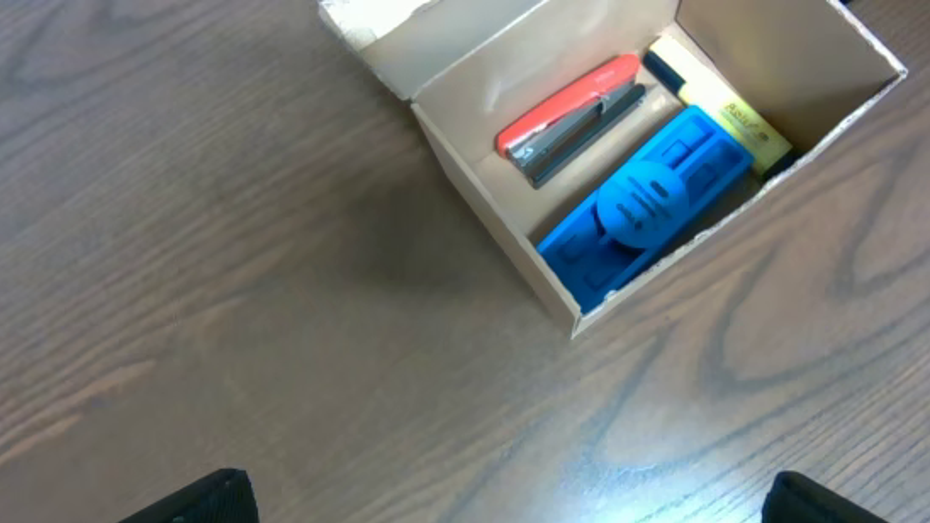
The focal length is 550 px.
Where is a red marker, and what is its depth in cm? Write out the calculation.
Position in the image: (613, 75)
Edge pixels: (495, 145), (638, 59)
Size in the image = √((638 - 495)² + (145 - 59)²) = 167 px
Physical size ≈ 10.6 cm
Depth = focal length · physical size / size in the image = 550 · 10.6 / 167 = 34.9 cm
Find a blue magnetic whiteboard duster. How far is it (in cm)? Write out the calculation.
Position in the image: (610, 238)
Edge pixels: (613, 176), (672, 239)
Size in the image = √((672 - 613)² + (239 - 176)²) = 86 px
Physical size ≈ 5.0 cm
Depth = focal length · physical size / size in the image = 550 · 5.0 / 86 = 32.0 cm
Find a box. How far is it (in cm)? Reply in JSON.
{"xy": [470, 58], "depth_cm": 26.4}
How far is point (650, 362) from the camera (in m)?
0.334
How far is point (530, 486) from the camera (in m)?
0.328
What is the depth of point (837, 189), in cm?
34.1
